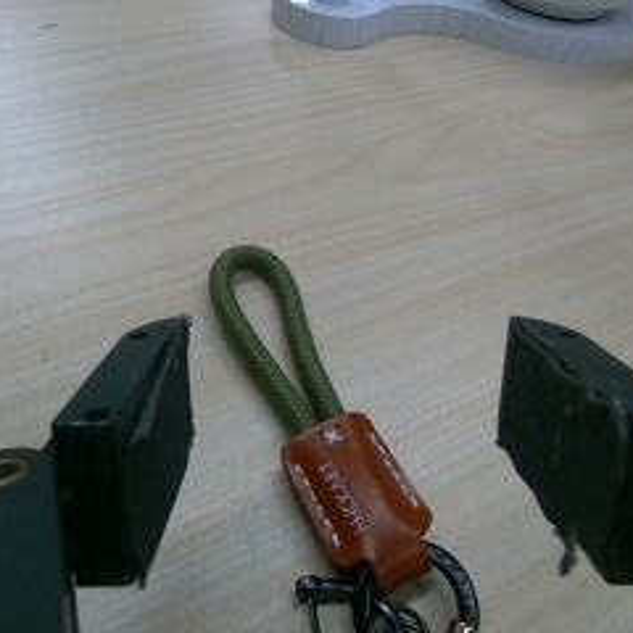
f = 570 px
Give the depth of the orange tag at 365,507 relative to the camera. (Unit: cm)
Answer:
Somewhere near 12.2 centimetres.
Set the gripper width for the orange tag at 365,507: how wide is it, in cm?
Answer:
Around 2.4 centimetres, I'd say.
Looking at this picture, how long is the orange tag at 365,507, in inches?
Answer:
Looks like 1.5 inches.
